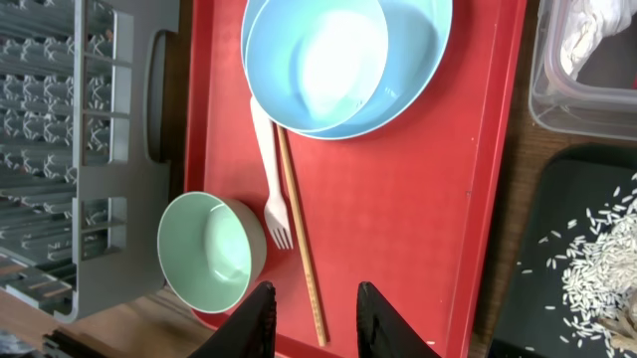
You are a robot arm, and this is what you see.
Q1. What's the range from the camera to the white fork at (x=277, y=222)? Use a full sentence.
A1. Along the camera's viewing axis, the white fork at (x=277, y=222) is 316mm out.

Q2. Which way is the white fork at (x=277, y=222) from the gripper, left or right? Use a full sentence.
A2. Measured against the claw, the white fork at (x=277, y=222) lies left.

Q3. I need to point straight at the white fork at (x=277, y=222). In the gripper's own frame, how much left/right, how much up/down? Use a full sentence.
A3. To line the gripper up with the white fork at (x=277, y=222) in its own frame, it should move 39mm left and 99mm down.

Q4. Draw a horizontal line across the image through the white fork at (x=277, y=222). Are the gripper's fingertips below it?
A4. Yes.

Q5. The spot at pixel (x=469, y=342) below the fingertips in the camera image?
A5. Yes.

